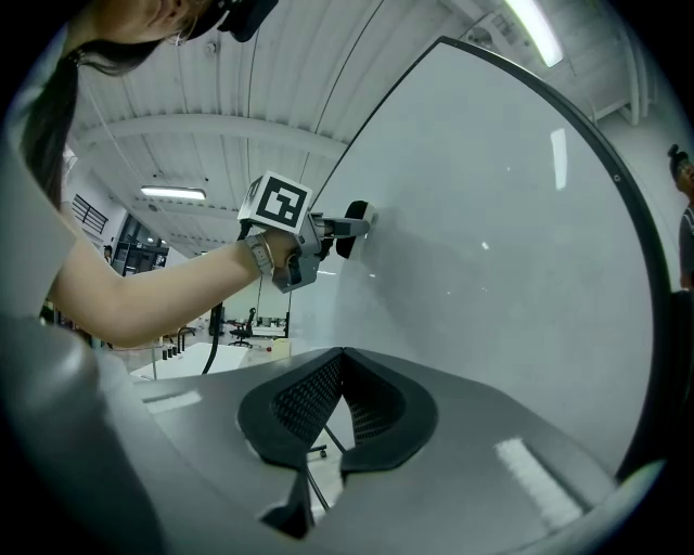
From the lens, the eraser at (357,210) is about 28.4cm away.
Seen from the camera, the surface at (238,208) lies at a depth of 230.9cm.
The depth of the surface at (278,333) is 388.8cm.
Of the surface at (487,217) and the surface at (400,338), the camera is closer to the surface at (487,217).
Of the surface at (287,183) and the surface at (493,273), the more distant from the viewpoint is the surface at (287,183).
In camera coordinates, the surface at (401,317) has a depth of 19.7cm.
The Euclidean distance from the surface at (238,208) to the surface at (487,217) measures 311.2cm.
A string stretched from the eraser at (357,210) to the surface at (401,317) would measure 19.6cm.
